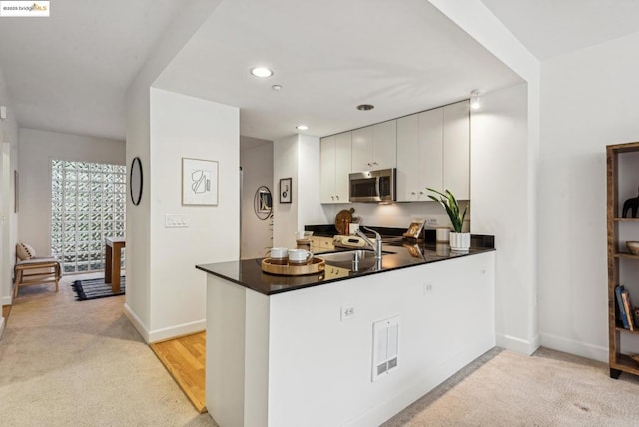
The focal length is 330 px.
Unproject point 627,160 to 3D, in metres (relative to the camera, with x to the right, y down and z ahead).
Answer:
(2.30, -0.40, 2.46)

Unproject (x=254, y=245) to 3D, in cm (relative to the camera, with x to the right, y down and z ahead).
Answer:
(-125, 62, 633)

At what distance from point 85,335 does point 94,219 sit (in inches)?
154

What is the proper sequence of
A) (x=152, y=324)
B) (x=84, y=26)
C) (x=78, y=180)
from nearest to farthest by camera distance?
(x=84, y=26) → (x=152, y=324) → (x=78, y=180)

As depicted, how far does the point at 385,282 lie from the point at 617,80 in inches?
97.0

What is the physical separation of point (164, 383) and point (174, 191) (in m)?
1.62

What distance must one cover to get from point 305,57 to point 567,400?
9.26 ft

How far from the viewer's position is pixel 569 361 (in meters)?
2.61

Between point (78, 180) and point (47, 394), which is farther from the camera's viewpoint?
point (78, 180)

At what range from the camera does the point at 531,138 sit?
2.80m

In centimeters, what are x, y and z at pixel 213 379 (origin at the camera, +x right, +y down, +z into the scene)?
(-59, 92, 184)

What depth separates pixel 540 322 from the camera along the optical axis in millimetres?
2924

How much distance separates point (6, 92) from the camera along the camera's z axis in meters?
3.71

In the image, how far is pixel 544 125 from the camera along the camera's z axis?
2.89 m

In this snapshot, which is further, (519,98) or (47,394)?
(519,98)

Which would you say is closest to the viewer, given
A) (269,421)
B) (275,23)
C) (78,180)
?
(269,421)

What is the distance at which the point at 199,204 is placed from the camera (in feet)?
10.6

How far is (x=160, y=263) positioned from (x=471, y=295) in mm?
2694

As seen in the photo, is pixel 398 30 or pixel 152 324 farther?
pixel 152 324

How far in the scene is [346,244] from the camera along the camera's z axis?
13.2 feet

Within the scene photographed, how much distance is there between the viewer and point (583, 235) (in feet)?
8.84

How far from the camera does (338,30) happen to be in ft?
6.47

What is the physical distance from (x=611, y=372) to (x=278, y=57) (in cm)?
325
